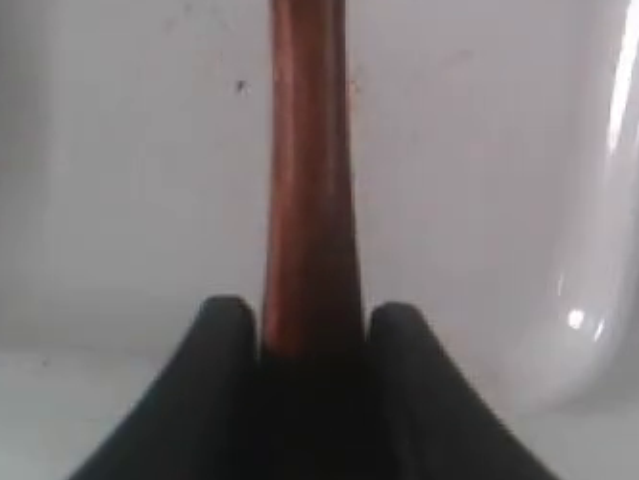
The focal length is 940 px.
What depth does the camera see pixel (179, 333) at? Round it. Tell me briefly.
The depth is 10 inches.

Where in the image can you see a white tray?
(638, 129)

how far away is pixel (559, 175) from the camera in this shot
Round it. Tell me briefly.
It's about 10 inches away.

